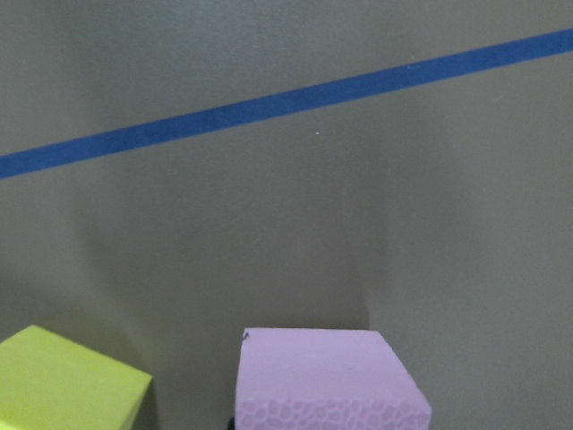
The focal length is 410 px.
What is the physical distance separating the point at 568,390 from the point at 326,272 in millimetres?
134

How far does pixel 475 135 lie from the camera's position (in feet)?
0.628

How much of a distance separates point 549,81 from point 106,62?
20.2 centimetres

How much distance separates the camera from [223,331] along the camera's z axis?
0.638 ft

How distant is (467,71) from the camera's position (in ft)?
0.621

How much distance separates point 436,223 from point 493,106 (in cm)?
6.0

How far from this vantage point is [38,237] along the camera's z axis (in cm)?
18.9

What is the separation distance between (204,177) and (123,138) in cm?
4.0

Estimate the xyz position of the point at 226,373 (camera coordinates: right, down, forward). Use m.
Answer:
(-0.029, 0.076, 0.196)

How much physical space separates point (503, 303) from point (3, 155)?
0.242 meters

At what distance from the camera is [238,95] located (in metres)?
0.187

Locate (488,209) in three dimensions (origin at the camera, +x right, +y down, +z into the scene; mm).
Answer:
(95, -2, 194)

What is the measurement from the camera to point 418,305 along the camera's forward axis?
0.645 ft

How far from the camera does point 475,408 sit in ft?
0.659

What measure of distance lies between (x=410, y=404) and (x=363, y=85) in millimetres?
132

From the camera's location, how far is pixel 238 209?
0.626 ft

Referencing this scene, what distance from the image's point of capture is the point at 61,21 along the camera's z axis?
182 millimetres

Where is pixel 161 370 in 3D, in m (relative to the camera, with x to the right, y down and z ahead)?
(-0.059, 0.074, 0.195)
